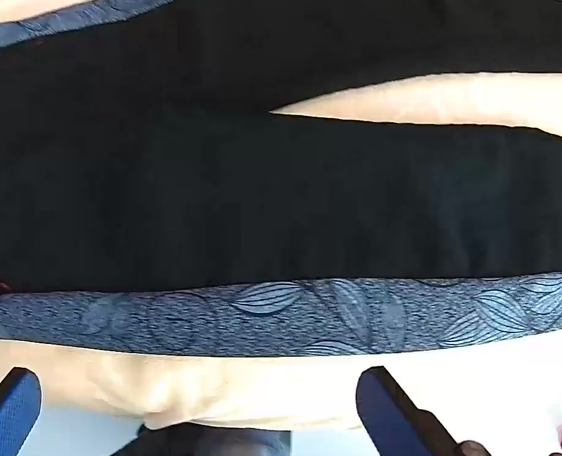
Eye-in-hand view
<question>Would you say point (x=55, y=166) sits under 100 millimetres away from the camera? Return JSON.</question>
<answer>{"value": false}</answer>
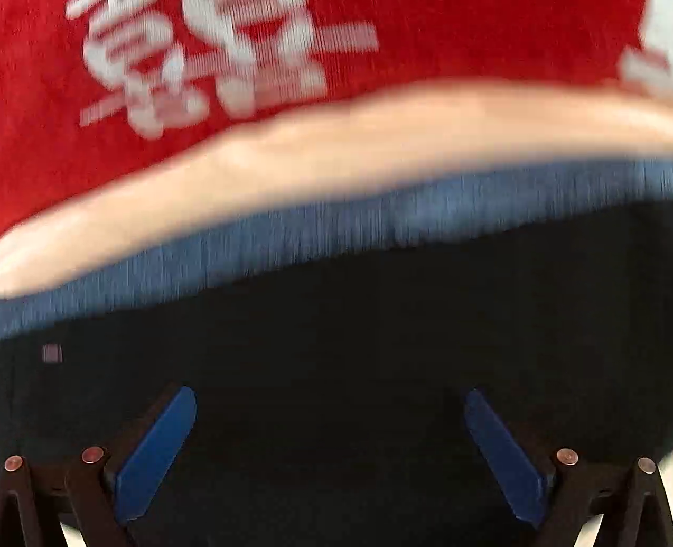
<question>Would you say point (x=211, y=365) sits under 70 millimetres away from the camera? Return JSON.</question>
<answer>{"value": false}</answer>
